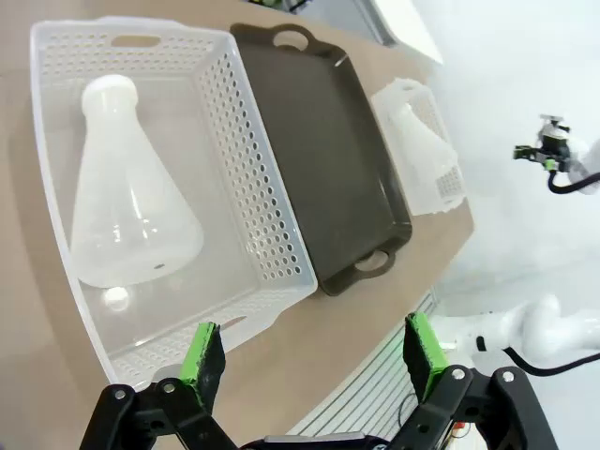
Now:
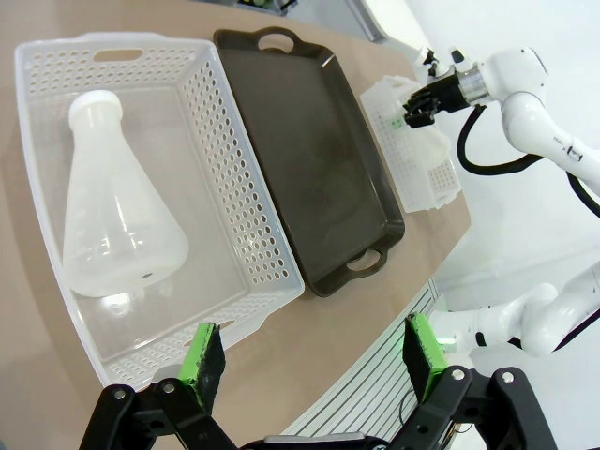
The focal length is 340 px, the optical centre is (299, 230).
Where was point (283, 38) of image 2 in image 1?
[298, 36]
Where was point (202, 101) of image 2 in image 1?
[219, 93]
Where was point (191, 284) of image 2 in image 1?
[201, 278]
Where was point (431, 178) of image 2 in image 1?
[438, 183]
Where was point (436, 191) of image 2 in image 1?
[443, 195]
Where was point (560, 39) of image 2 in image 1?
[568, 49]
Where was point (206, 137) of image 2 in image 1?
[221, 129]
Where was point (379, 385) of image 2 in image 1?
[380, 388]
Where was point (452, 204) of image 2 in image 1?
[458, 209]
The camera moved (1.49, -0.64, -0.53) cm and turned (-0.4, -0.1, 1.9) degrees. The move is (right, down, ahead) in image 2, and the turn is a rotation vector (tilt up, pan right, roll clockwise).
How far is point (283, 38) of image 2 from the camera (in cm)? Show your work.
Match in image 1: (298, 36)
Lens distortion: too large to triangulate
Depth by eye ≈ 52.5 cm
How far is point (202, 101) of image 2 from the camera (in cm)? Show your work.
Match in image 1: (219, 93)
Lens distortion: too large to triangulate
Depth by eye ≈ 34.7 cm
